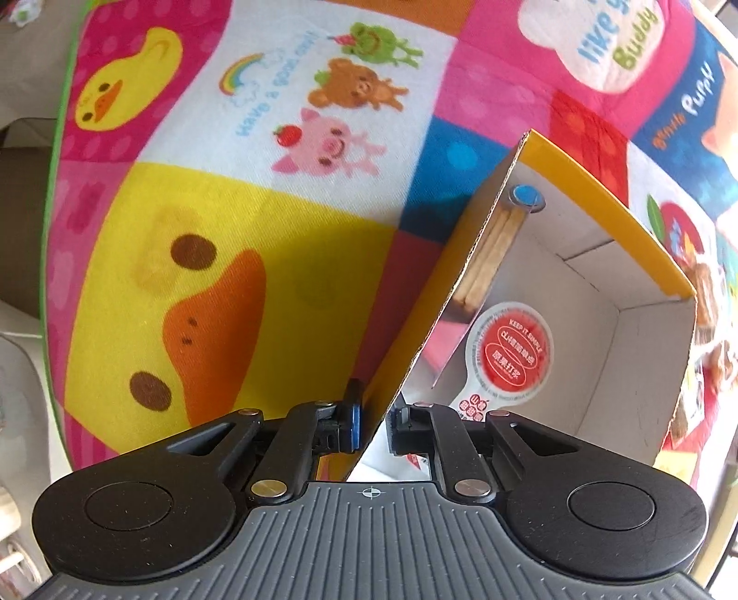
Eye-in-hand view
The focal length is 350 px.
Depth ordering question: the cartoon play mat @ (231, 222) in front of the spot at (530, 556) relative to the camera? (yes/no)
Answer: No
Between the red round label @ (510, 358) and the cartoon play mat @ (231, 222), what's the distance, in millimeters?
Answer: 186 mm
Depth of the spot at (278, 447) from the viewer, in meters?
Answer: 0.073 m
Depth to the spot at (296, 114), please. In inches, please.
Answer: 8.3 in
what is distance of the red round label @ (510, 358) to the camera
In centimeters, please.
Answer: 19.3 cm
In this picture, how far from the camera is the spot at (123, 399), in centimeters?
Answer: 17.0 cm
